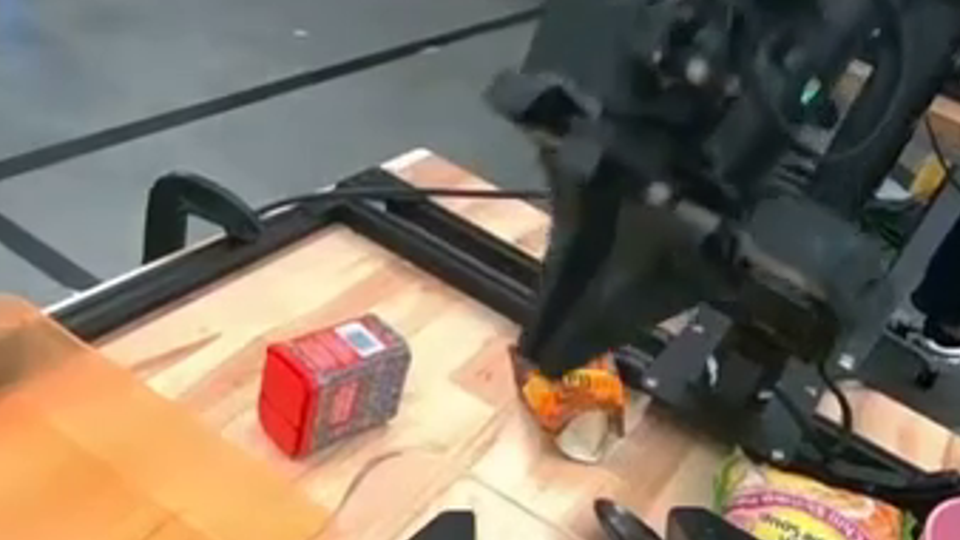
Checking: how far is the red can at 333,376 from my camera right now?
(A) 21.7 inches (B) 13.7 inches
(A) 21.7 inches
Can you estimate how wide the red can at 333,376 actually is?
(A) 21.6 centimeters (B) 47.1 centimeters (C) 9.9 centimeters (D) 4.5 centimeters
(C) 9.9 centimeters
